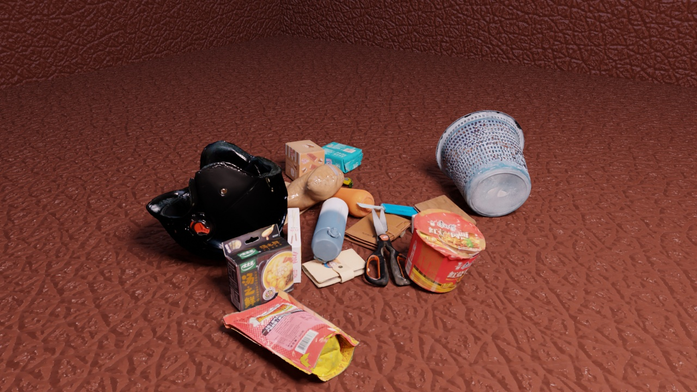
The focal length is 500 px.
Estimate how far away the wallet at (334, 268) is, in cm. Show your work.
Opposite edges: (308, 277), (364, 259)
True size across the line of sight ≈ 11.6 cm
Size in pixels = √((364 - 308)² + (277 - 259)²) = 59 px
Depth = focal length × true size / size in pixels = 500 × 11.6 / 59 = 98.3 cm
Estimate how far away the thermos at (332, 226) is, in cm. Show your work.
Opposite edges: (337, 197), (323, 262)
True size across the line of sight ≈ 14.1 cm
Size in pixels = √((337 - 323)² + (262 - 197)²) = 66 px
Depth = focal length × true size / size in pixels = 500 × 14.1 / 66 = 106.8 cm
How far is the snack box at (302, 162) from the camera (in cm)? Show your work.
Opposite edges: (295, 141), (295, 179)
True size across the line of sight ≈ 10.6 cm
Size in pixels = 179 - 141 = 38 px
Depth = focal length × true size / size in pixels = 500 × 10.6 / 38 = 139.5 cm
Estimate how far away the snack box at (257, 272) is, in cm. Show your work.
Opposite edges: (228, 277), (292, 255)
True size across the line of sight ≈ 12.3 cm
Size in pixels = √((292 - 228)² + (277 - 255)²) = 68 px
Depth = focal length × true size / size in pixels = 500 × 12.3 / 68 = 90.4 cm
